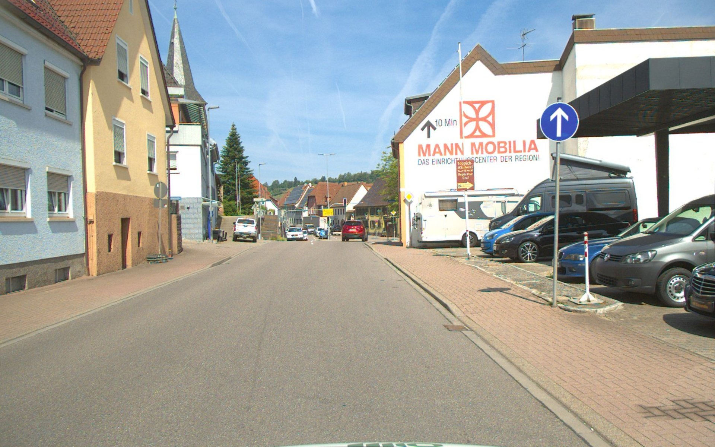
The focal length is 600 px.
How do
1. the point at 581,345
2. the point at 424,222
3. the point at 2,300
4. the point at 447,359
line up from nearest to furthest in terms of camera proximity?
the point at 447,359 < the point at 581,345 < the point at 2,300 < the point at 424,222

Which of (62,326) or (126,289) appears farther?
(126,289)

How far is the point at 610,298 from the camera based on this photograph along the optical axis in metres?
10.6

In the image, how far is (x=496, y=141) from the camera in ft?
108

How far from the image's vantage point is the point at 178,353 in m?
7.13

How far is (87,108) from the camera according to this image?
17909 millimetres

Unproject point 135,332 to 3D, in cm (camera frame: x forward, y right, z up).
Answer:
(884, -335, -158)

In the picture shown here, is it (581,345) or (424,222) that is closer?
(581,345)

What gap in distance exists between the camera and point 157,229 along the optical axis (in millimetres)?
24008

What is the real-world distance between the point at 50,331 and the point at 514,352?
23.3 feet

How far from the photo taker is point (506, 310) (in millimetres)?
10064

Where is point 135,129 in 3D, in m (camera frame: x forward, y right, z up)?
(21.66, -8.22, 3.11)

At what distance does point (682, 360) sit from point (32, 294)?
13304 millimetres

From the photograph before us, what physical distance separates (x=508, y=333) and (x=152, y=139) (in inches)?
750

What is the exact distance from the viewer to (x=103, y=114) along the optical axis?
18.6m

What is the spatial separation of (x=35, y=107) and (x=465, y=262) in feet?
41.6

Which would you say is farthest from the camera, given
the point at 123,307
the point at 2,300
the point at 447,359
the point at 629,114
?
the point at 629,114

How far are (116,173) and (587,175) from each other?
18035 mm

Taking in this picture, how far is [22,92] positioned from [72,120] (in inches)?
101

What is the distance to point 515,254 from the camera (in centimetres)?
1885

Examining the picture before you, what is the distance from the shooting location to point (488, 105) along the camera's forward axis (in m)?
33.0

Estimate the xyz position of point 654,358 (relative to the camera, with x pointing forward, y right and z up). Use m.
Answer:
(6.46, 3.13, -1.42)

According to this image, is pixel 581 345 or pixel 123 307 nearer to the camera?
pixel 581 345
